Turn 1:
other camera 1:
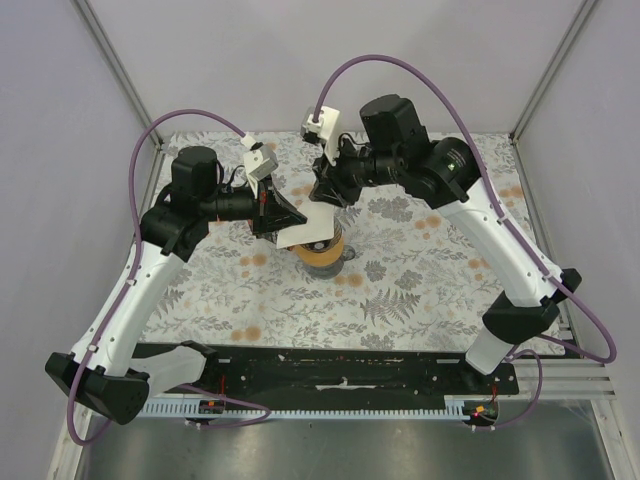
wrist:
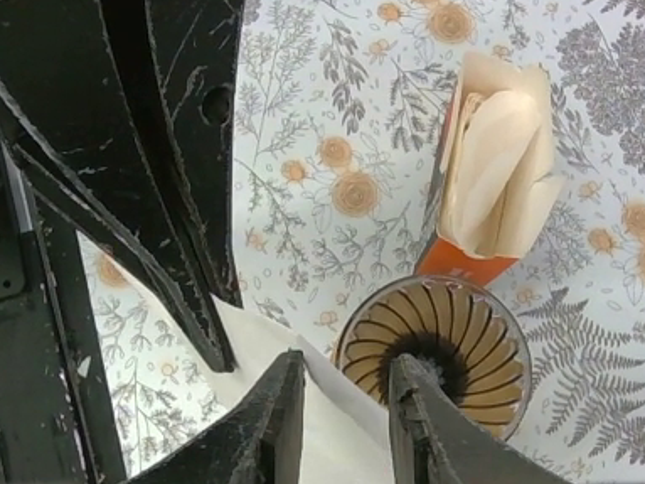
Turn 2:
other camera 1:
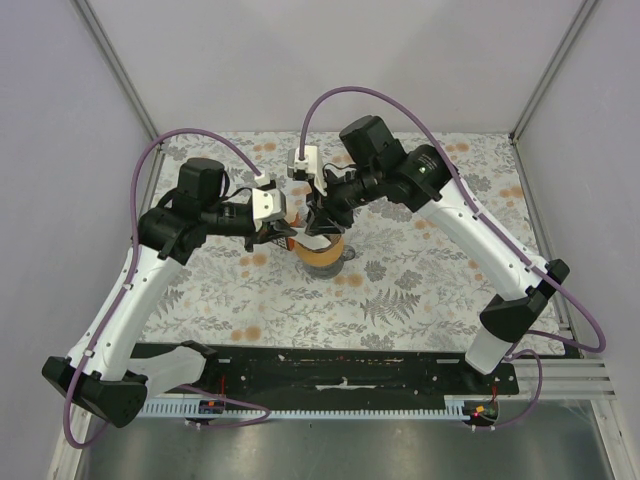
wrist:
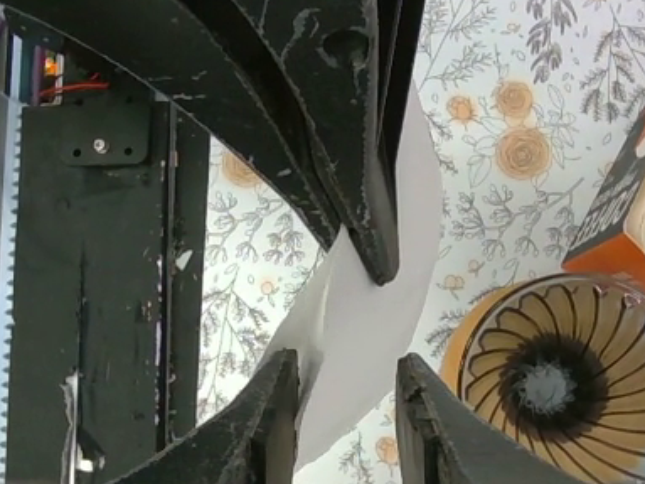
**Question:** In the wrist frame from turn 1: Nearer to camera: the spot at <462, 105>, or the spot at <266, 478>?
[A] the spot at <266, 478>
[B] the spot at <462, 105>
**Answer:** A

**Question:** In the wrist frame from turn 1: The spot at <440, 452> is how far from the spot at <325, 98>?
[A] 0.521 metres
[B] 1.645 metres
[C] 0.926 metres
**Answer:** A

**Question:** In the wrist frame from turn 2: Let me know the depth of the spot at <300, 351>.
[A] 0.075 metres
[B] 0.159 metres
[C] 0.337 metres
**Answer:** B

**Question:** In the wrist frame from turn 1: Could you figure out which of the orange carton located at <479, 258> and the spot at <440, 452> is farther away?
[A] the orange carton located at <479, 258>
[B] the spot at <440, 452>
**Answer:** A

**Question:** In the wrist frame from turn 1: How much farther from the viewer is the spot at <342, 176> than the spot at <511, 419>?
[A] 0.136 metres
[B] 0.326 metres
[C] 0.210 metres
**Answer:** C

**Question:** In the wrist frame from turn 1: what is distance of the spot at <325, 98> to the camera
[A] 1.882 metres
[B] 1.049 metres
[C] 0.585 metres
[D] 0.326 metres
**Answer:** C

